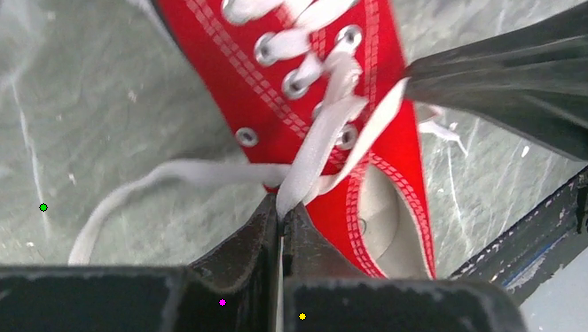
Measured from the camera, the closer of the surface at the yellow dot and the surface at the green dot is the surface at the yellow dot.
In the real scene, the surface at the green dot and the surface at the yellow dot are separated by 14.6 cm, point to point.
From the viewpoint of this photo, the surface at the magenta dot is 4.4 cm away.
